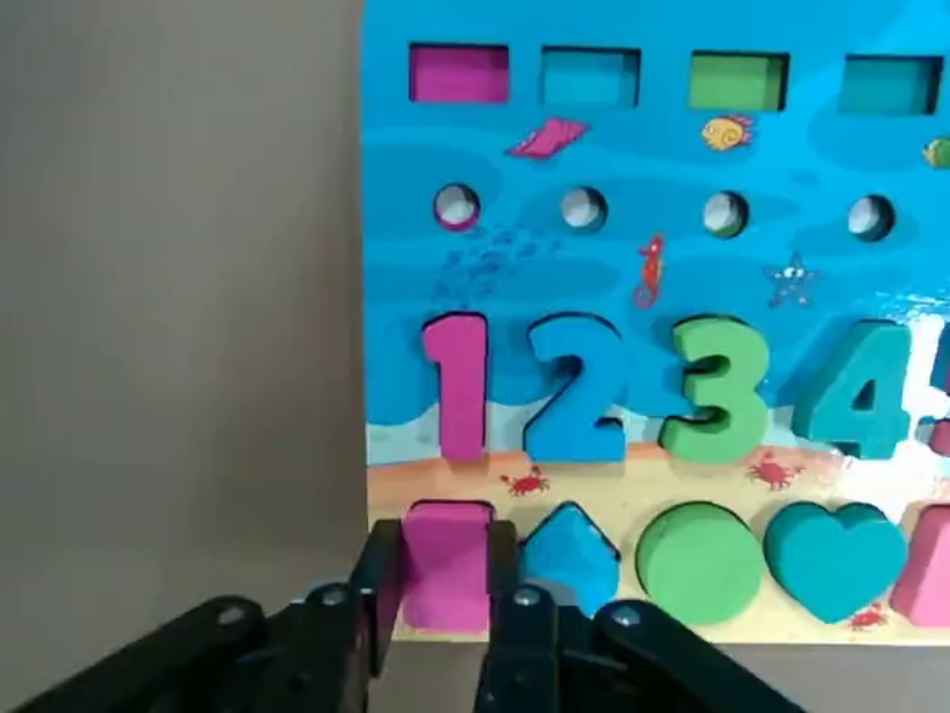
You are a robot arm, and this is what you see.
Operator: Which way do you tap the blue diamond, right or left in this view, to close the gap between it and the teal heart?
Robot: right
Operator: From the camera's view, is it untrue that the teal heart is not to the left of the blue diamond?
Robot: no
Operator: Cropping away the half of the image without the green circle, which half would be kept, right or left?
Robot: right
